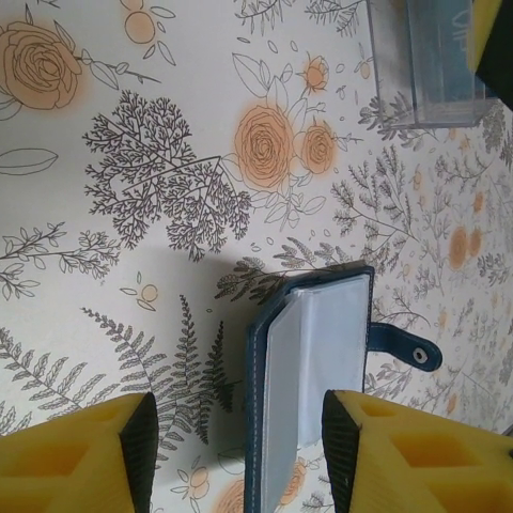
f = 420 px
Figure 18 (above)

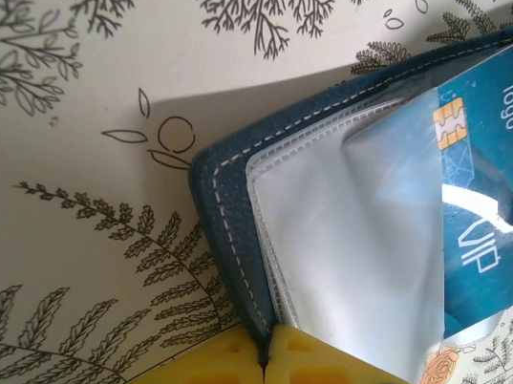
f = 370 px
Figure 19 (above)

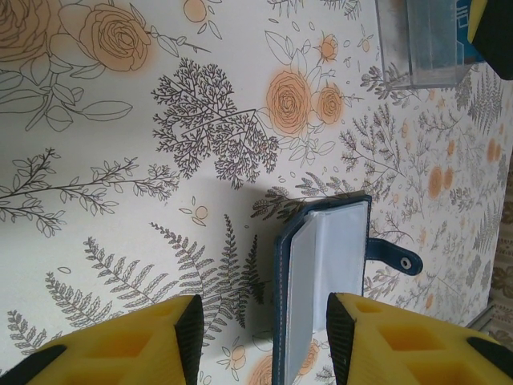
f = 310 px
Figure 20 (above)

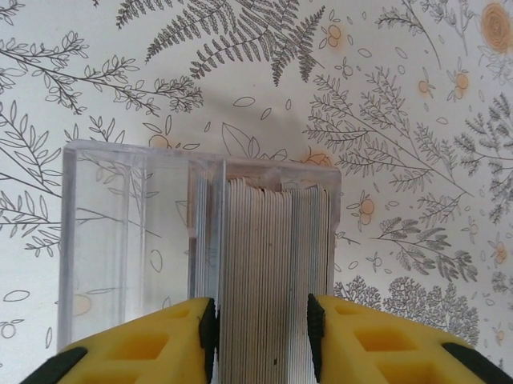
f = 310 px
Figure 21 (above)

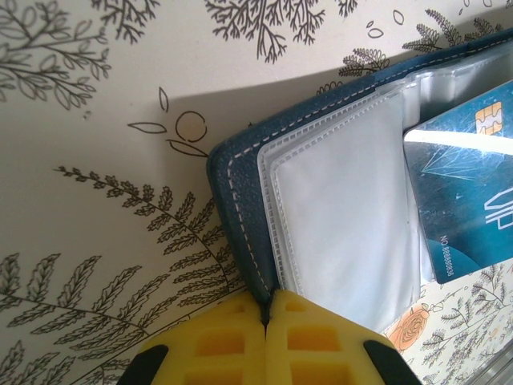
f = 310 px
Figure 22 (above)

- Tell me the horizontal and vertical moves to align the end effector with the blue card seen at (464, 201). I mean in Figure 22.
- Right 7.5 cm and up 1.9 cm.
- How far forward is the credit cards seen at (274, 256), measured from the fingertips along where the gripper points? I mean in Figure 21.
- 1.6 cm.
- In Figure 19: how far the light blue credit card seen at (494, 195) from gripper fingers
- 7.6 cm.
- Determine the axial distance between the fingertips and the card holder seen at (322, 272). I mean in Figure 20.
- 11.3 cm.
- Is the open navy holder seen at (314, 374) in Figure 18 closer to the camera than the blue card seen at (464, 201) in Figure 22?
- No.
